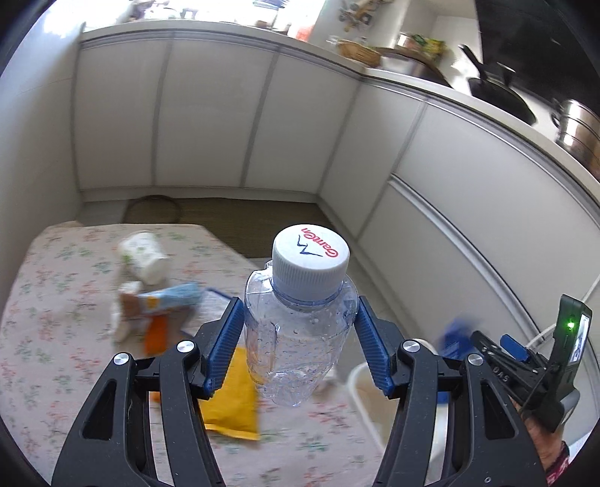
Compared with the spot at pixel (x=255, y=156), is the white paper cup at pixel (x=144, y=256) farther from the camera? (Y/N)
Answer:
N
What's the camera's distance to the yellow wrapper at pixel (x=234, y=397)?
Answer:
22.8 cm
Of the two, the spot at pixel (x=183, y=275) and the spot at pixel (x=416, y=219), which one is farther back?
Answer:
the spot at pixel (x=416, y=219)
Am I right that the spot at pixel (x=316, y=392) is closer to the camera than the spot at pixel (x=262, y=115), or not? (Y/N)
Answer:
Y
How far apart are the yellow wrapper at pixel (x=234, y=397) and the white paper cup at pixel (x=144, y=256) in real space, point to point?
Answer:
23.8 cm
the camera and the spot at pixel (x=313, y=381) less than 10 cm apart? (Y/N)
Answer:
N
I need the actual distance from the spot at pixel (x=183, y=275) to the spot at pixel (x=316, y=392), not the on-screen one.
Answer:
28.2 cm
